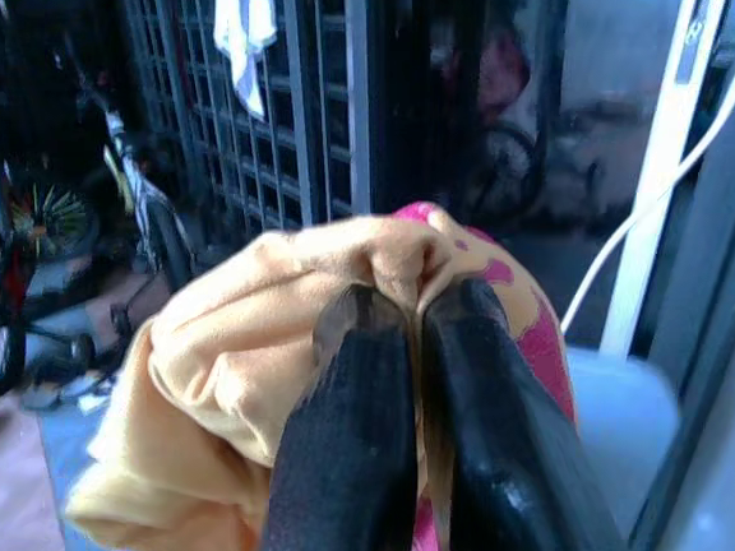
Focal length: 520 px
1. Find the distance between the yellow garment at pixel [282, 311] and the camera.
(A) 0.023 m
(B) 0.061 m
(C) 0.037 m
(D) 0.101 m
(D)
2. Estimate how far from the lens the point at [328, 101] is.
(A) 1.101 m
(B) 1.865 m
(A)
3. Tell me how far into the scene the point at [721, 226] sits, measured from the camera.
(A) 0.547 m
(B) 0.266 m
(A)
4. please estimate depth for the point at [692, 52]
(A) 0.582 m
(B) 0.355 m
(A)
